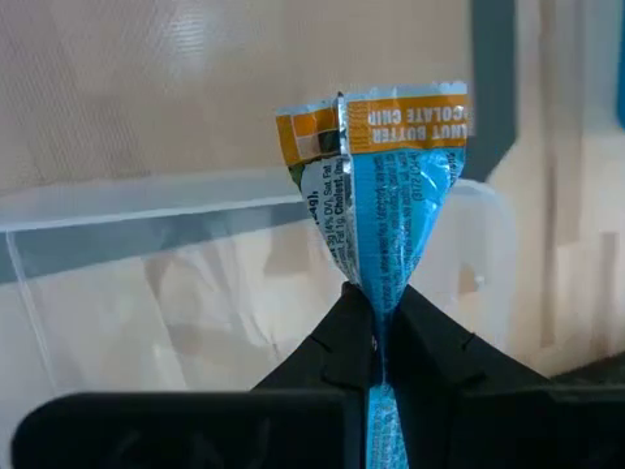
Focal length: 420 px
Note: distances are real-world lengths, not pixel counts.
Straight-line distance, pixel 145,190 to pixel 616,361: 31.3 centimetres.
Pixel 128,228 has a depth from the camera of 19.4 centimetres.
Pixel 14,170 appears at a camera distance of 18.3 centimetres.
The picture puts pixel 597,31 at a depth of 20.3 centimetres.
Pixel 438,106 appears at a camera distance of 8.7 centimetres.
